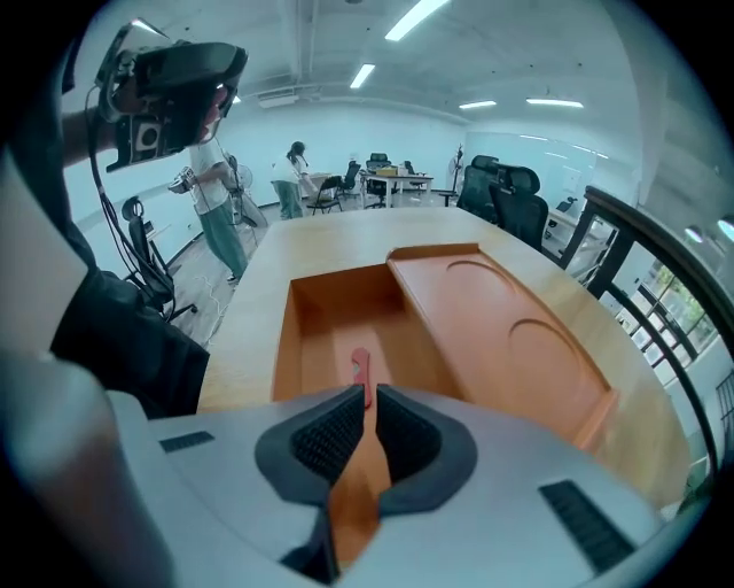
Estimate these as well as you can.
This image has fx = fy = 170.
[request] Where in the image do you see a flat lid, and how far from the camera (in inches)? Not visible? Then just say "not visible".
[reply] [494, 333], 5in
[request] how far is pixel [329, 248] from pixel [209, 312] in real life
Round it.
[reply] About 68in
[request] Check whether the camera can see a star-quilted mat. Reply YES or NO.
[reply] NO
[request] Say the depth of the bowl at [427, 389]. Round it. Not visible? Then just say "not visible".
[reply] not visible
